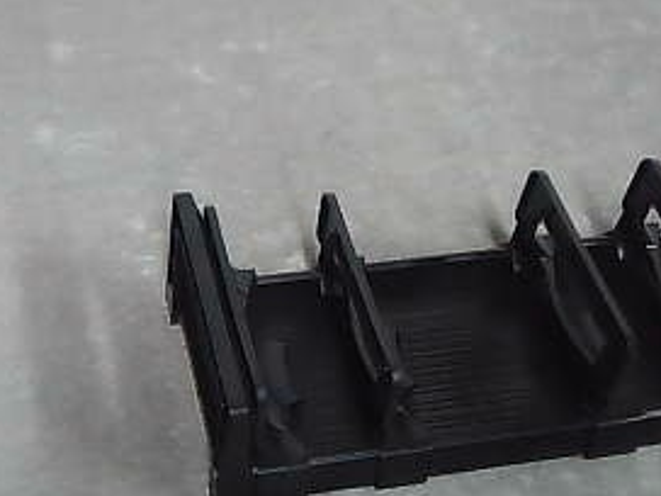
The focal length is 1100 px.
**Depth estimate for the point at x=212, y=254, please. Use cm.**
45.5 centimeters.

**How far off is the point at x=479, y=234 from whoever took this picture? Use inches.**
23.3 inches.

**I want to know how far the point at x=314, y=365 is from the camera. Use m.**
0.511 meters.

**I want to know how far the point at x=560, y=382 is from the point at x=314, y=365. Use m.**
0.113 meters.

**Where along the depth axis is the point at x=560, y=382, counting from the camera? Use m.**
0.523 meters.

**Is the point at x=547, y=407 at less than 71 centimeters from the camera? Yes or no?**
Yes.

